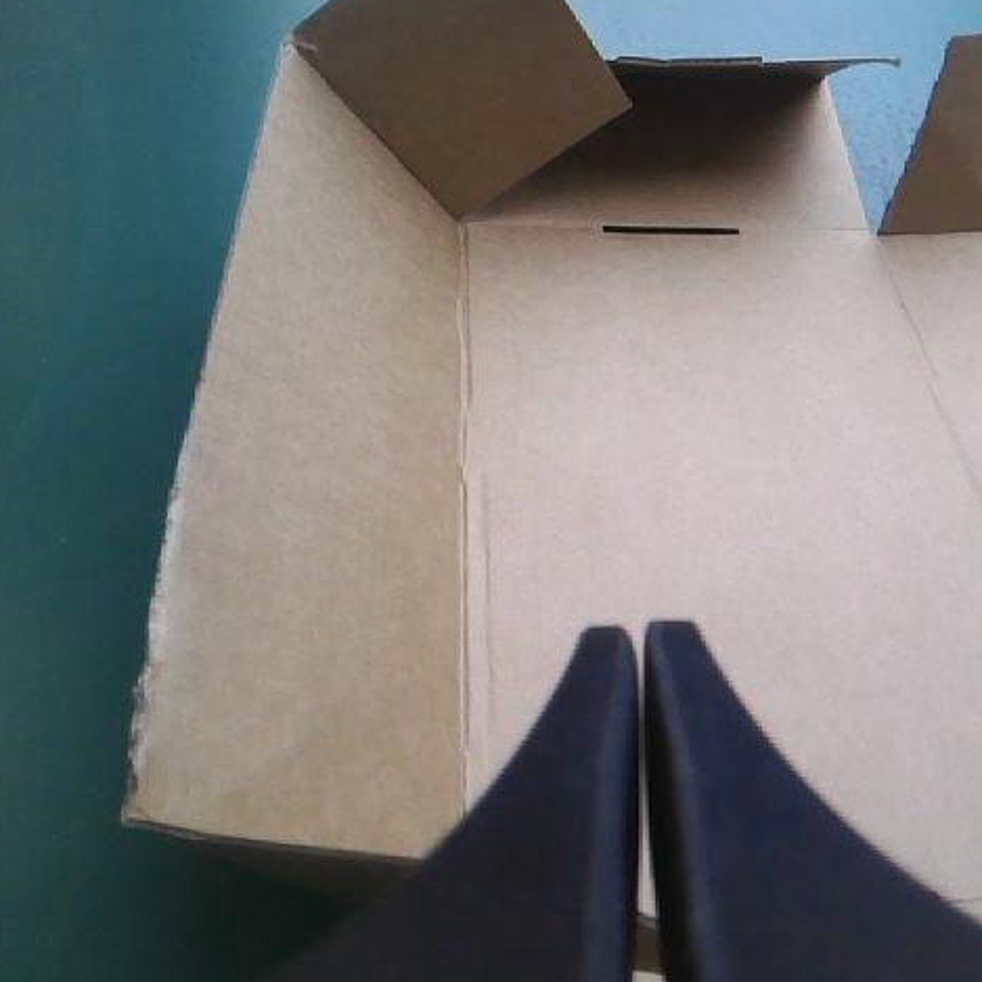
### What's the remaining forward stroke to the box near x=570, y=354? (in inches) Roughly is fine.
11 in more.

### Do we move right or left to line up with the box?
Left, no doubt.

